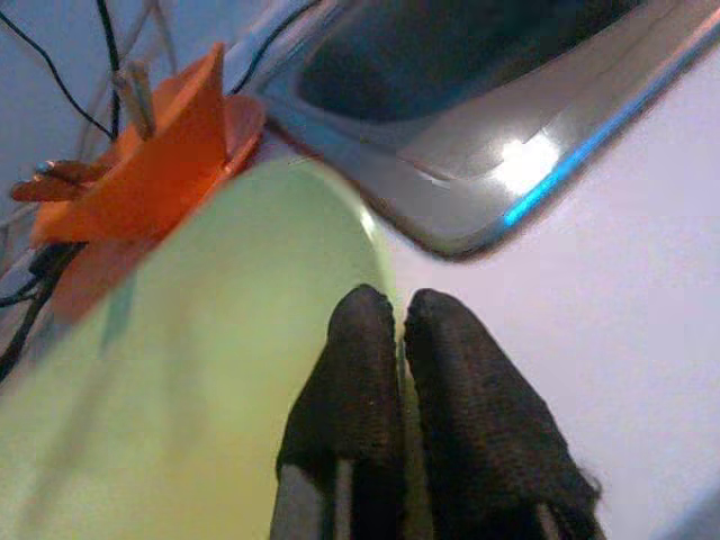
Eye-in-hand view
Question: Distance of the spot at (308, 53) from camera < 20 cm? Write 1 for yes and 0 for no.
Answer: 0

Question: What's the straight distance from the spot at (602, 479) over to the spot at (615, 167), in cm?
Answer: 8.2 cm

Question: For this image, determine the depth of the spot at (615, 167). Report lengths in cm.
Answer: 12.3 cm

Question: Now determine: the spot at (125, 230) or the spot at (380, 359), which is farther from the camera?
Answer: the spot at (125, 230)

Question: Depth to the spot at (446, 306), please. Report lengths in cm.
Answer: 8.8 cm

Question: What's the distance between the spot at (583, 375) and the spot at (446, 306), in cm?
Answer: 3.7 cm

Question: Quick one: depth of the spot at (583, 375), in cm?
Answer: 9.8 cm

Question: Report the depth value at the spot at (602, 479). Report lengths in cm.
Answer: 8.5 cm

